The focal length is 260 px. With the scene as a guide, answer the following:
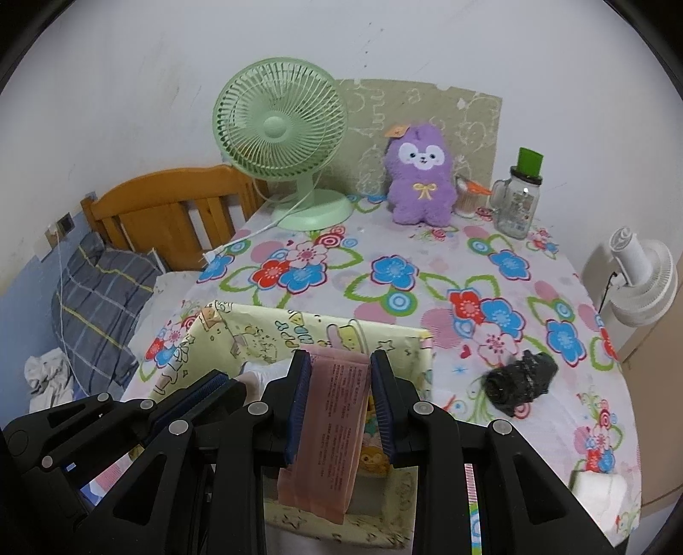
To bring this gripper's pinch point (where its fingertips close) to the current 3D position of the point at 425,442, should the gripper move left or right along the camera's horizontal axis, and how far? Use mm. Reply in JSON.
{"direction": "right", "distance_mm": 25}

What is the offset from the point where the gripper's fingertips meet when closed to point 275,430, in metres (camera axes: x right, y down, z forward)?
(-0.021, 0.006, -0.057)

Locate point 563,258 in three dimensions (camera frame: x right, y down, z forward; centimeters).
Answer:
(47.5, -7.2, 40.3)

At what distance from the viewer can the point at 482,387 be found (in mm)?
243

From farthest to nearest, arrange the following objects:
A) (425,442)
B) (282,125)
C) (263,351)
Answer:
(282,125)
(263,351)
(425,442)

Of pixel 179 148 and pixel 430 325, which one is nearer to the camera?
pixel 430 325

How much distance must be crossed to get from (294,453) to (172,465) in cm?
4.0

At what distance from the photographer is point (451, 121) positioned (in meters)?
0.446

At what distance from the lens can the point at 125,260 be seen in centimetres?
72.1

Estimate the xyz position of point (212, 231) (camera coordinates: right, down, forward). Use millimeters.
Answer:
(-389, -187, 726)

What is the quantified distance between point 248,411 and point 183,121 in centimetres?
77.1

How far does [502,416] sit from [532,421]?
0.042 meters

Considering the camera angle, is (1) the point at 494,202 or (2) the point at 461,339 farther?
(1) the point at 494,202

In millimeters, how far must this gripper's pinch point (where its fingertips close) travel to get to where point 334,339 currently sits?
80

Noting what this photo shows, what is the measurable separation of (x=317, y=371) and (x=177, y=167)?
77.9cm

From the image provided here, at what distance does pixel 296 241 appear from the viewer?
469mm

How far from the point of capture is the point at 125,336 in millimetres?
603

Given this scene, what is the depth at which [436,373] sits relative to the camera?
0.865 feet

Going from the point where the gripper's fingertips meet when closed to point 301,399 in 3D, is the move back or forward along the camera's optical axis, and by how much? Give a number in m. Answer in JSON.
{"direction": "back", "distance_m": 0.032}

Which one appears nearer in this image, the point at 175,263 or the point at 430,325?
the point at 430,325

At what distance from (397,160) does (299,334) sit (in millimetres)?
409

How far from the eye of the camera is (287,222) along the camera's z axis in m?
0.502

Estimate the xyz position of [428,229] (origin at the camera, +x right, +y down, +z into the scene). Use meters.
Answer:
(0.172, -0.121, 0.477)

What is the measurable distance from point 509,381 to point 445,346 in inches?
3.58

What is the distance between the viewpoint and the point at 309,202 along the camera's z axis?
20.31 inches

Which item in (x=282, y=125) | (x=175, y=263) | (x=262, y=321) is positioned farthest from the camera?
(x=175, y=263)

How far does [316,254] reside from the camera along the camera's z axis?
0.436m
